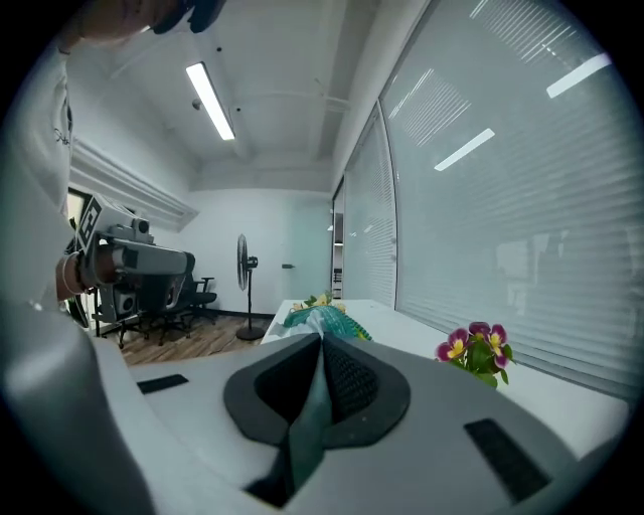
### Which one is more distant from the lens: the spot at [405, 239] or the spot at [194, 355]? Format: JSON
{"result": "spot at [194, 355]"}

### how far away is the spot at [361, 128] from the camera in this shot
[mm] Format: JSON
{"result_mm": 1199}

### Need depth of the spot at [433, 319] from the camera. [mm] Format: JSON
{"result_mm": 503}

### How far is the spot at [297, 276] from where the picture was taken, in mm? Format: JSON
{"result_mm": 2694}

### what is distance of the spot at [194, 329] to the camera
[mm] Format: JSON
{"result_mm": 1774}

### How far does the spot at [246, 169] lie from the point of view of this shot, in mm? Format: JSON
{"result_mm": 2719}

